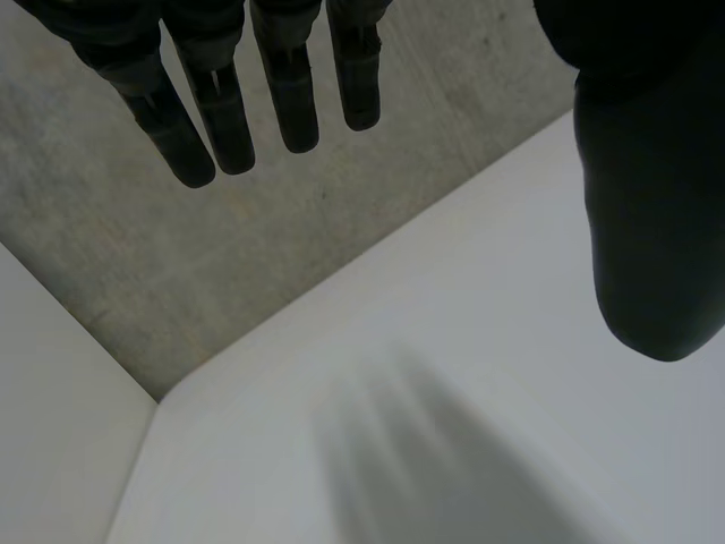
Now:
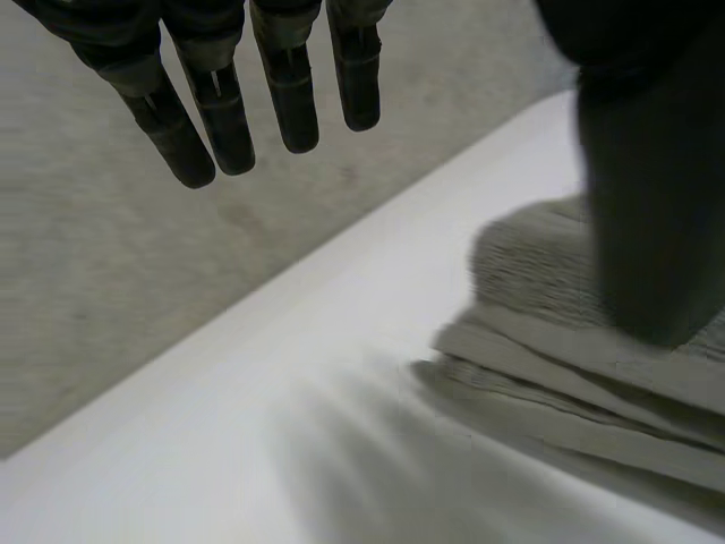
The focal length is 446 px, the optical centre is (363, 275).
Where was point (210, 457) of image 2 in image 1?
[526, 286]
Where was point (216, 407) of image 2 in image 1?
[502, 255]
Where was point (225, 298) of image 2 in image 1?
[446, 184]
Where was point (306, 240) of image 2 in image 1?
[523, 126]
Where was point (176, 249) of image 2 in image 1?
[404, 133]
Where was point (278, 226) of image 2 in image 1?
[497, 110]
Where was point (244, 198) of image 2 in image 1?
[467, 81]
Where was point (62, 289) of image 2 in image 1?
[311, 169]
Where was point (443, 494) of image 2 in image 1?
out of view
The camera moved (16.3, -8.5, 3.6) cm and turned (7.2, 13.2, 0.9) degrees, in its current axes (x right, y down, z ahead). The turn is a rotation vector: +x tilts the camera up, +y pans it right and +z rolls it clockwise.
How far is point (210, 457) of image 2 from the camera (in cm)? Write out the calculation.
Same point in image 1: (526, 286)
Lens distortion: small
Corrected for the turn = (526, 286) rotated by (-7.2, -13.2, -0.9) degrees = (418, 339)
Disparity in x = 418 - 210 = 208 px
Pixels from centre = 418 - 363 = 55 px
Depth = (focal length × move right - pixels from centre × move ahead) / disparity = (446 × 16.3 - 55 × 3.6) / 208 = (7269.8 - 198) / 208 = 7071.8 / 208 = 34.0 cm
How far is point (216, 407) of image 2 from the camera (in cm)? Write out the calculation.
Same point in image 1: (502, 255)
Lens distortion: small
Corrected for the turn = (502, 255) rotated by (-7.2, -13.2, -0.9) degrees = (395, 310)
Disparity in x = 395 - 216 = 179 px
Pixels from centre = 395 - 363 = 32 px
Depth = (focal length × move right - pixels from centre × move ahead) / disparity = (446 × 16.3 - 32 × 3.6) / 179 = (7269.8 - 115.2) / 179 = 7154.6 / 179 = 40.0 cm
